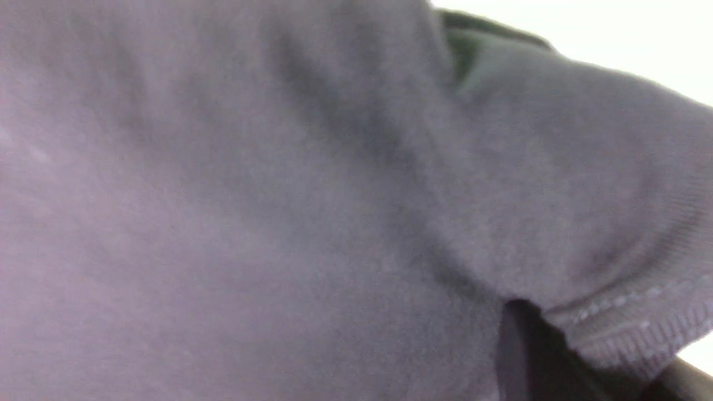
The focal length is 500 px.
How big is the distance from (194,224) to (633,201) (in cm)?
10.7

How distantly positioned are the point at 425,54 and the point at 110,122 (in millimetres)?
83

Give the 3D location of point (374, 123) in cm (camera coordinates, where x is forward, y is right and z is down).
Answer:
(13.1, 0.2, -2.2)

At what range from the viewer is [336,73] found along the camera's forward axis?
0.132m

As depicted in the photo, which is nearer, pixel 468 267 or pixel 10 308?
pixel 468 267

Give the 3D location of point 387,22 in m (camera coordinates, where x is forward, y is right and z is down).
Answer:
(0.132, 0.006, -0.049)

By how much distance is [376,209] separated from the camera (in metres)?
0.129

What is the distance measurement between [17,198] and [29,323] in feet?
0.117

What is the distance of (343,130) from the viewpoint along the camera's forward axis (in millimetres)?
132

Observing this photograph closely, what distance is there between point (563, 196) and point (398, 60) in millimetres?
53

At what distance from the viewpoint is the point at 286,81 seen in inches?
5.18

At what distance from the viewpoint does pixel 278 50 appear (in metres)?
0.131

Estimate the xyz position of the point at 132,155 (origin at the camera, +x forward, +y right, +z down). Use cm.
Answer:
(13.3, -6.1, -1.4)

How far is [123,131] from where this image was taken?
0.434 feet

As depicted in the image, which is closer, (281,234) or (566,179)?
(566,179)

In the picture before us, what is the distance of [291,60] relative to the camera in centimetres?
13.1

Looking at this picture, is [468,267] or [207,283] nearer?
[468,267]

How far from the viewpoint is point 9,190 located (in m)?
0.137

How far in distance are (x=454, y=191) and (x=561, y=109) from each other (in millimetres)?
30

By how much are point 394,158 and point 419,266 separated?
0.093 feet

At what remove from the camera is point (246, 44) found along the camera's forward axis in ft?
0.428
